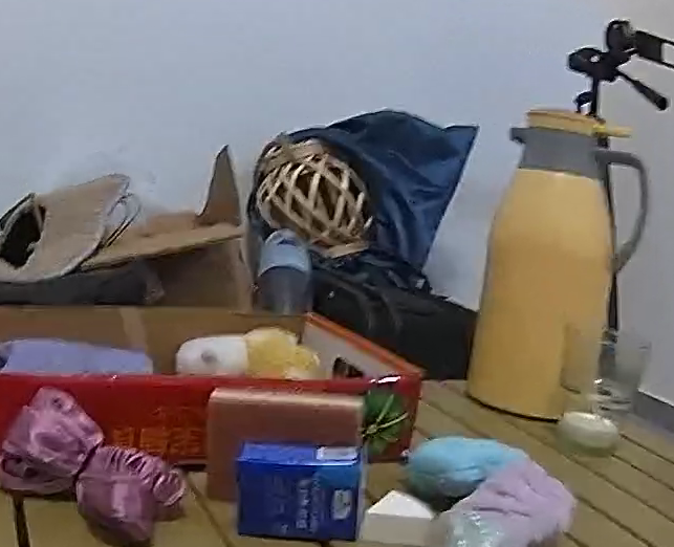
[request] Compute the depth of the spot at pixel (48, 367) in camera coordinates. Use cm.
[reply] 61.6 cm.
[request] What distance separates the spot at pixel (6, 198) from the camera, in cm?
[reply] Looks like 119.4 cm.
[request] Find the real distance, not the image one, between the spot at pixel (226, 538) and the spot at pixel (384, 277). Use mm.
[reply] Around 830 mm.
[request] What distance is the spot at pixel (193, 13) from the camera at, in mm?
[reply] Somewhere near 1287 mm.
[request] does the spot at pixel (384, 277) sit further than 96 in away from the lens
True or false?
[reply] false
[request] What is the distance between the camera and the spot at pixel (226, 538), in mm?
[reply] Maybe 443 mm.
